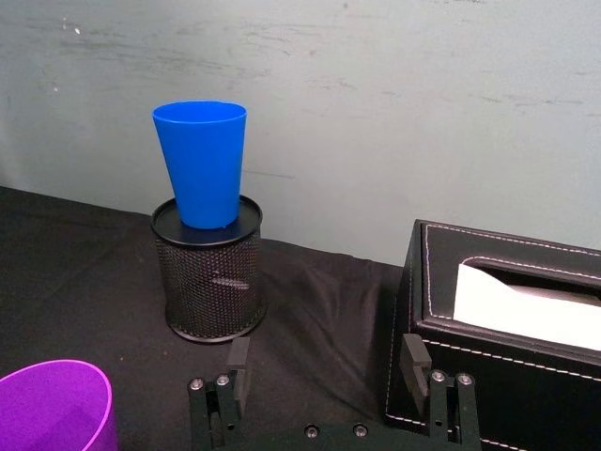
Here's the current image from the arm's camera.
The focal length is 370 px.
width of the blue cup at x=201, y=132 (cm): 5.1
